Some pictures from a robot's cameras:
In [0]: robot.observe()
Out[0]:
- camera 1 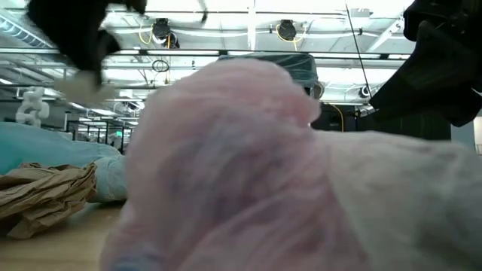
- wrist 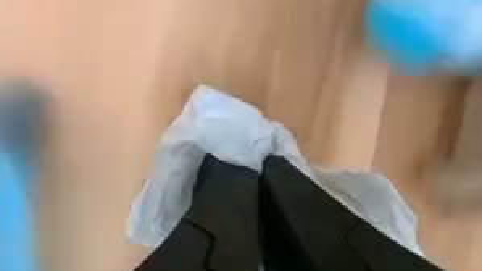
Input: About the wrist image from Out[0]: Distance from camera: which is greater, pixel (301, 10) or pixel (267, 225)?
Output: Pixel (301, 10)
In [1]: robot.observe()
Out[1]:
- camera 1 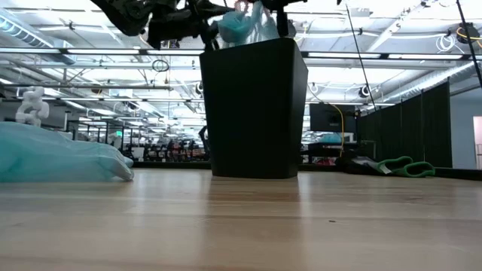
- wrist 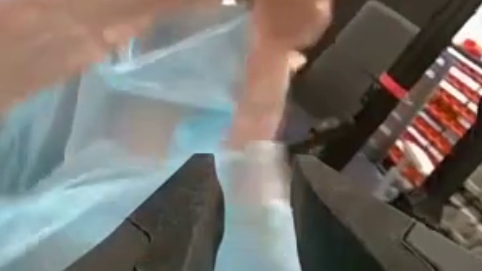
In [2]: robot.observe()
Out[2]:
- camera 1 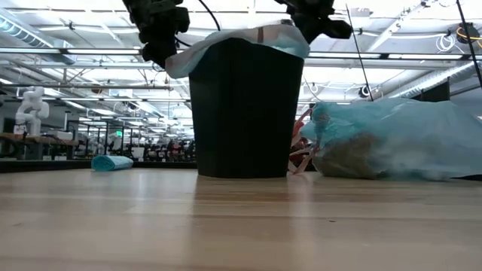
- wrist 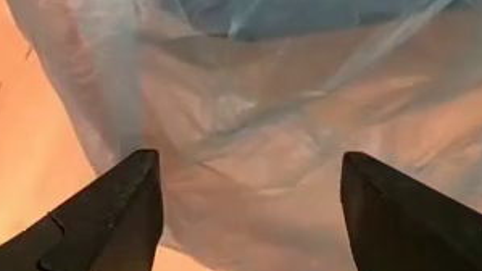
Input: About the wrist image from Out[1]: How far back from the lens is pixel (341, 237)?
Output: 3.1 inches
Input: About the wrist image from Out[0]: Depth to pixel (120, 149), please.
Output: 8.0 inches
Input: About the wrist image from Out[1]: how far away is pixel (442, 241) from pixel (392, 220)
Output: 0.3 inches
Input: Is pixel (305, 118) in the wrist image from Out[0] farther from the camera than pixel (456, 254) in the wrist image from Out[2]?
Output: Yes
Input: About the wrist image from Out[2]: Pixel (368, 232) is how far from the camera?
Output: 3.8 inches
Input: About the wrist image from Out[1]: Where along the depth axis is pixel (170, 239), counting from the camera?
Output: 2.7 inches
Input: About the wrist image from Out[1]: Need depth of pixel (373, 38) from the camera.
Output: 85.8 inches
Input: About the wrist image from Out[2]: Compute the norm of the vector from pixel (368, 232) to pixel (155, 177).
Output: 1.5 inches
